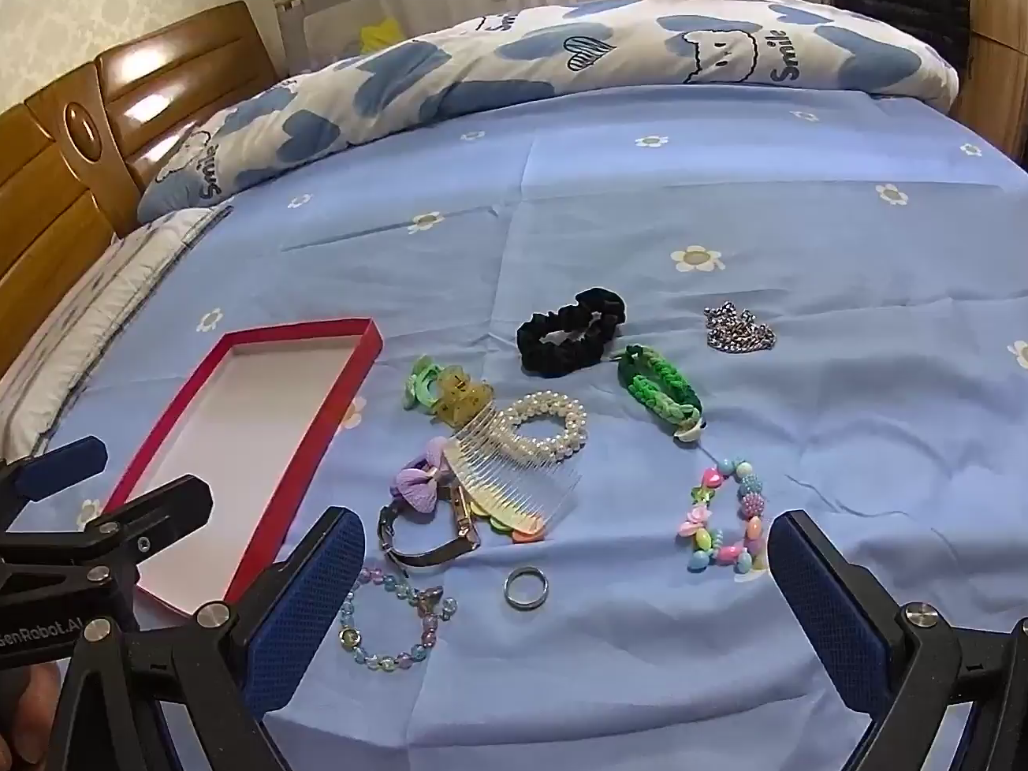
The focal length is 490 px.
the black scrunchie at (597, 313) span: 3.4 inches
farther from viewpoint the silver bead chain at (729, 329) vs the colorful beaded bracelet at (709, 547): the silver bead chain
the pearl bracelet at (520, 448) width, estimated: 2.3 inches
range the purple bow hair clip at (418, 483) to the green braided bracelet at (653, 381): 6.7 inches
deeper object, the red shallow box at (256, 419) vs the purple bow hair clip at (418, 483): the red shallow box
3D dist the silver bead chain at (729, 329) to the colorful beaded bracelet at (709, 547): 7.4 inches
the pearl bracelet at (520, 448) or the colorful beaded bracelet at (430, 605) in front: the colorful beaded bracelet
